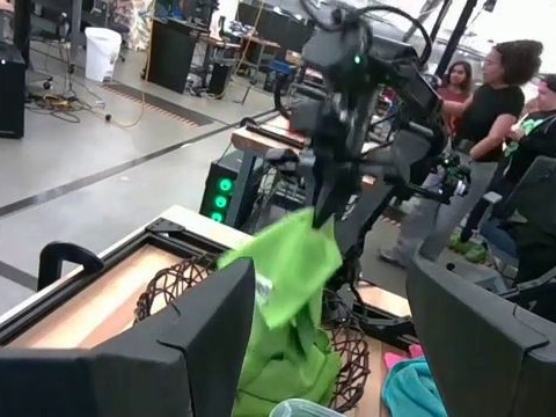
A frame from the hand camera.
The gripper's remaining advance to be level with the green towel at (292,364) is 26 cm.
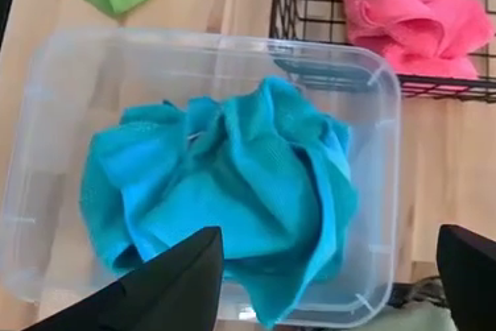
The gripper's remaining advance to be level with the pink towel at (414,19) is 31 cm.
